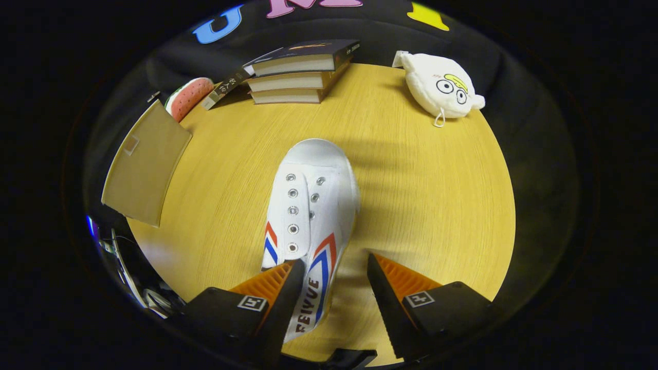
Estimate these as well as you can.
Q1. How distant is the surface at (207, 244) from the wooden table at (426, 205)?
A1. It's about 30.3 cm.

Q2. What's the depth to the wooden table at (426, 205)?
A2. Depth: 18.0 cm.

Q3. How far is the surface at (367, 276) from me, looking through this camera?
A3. The depth is 15.5 cm.

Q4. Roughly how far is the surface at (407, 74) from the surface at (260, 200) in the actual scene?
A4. ~34.8 cm

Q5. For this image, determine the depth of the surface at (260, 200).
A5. The depth is 20.5 cm.

